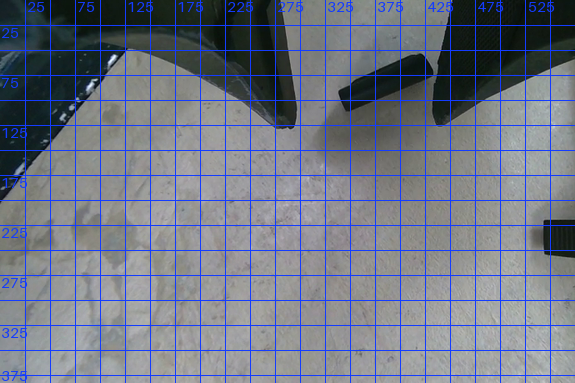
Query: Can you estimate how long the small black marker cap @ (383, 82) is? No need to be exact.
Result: 4 centimeters
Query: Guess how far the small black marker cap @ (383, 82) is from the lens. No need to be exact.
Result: 16 centimeters
